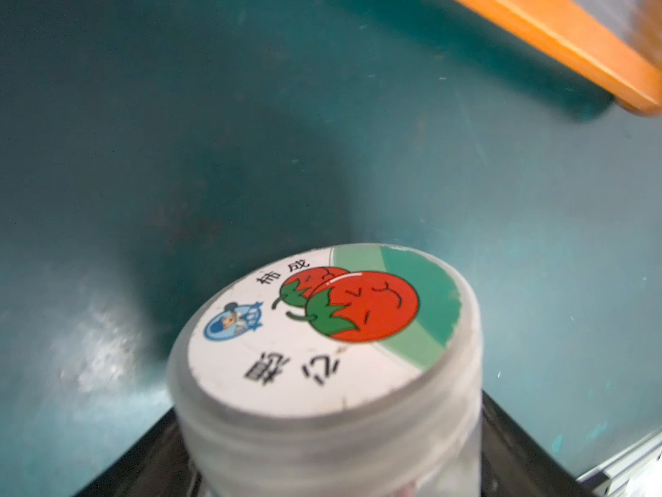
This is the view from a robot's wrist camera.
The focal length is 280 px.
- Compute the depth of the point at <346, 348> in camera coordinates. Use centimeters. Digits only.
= 6.4
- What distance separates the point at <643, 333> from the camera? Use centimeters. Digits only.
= 30.0
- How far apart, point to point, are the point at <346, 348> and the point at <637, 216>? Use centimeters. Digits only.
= 32.2
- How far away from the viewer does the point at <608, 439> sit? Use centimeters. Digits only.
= 32.8
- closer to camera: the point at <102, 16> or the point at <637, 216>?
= point at <102, 16>
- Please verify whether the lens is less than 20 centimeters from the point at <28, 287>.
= yes
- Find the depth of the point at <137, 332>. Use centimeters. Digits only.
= 10.4
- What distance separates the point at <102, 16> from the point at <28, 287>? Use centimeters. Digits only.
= 8.0
